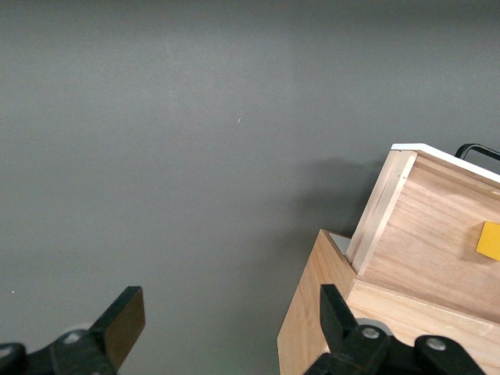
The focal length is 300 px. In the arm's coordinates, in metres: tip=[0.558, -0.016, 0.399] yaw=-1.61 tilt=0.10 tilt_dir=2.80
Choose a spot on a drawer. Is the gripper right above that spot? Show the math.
Drawer: at (422, 226)
Where the gripper would land: (253, 185)
Offset right in the image ≈ 0.255 m
Offset up in the image ≈ -0.046 m
Image right, in the arm's axes = (cos(yaw), sin(yaw)) = (cos(-1.61), sin(-1.61)) = (-0.039, -0.999)
Image up, in the arm's axes = (-sin(yaw), cos(yaw)) = (0.999, -0.039)
Move = offset right · image right + offset up · image up = 0.255 · (-0.039, -0.999) + (-0.046) · (0.999, -0.039) = (-0.056, -0.253) m
New position = tip + move = (0.558, -0.016) + (-0.056, -0.253) = (0.502, -0.269) m
Distance to move = √((-0.056)² + (-0.253)²) = 0.259 m
Lined up (within 0.02 m)? 0.259 ≥ 0.02, so no
